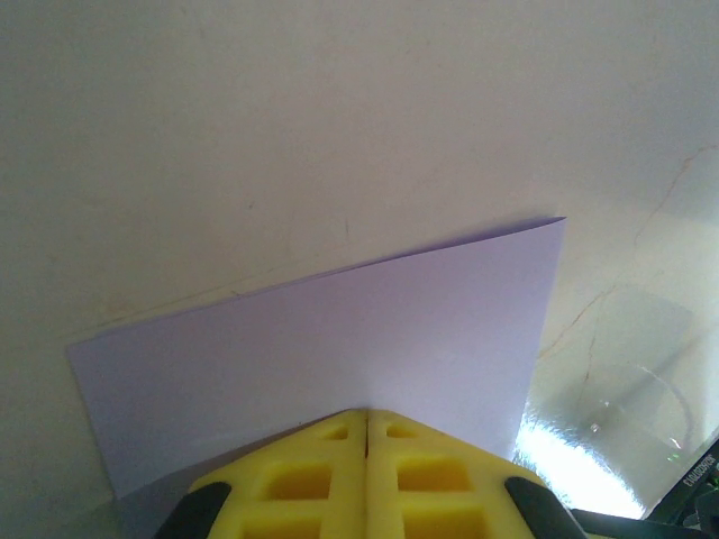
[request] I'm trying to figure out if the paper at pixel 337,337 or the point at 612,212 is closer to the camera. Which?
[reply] the paper at pixel 337,337
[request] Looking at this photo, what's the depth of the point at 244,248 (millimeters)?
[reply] approximately 64 millimeters
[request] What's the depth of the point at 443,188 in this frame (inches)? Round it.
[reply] approximately 3 inches
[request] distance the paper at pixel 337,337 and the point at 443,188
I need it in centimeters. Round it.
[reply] approximately 3 centimeters
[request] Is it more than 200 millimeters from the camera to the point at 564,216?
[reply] no
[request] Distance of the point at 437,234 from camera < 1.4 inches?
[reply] no
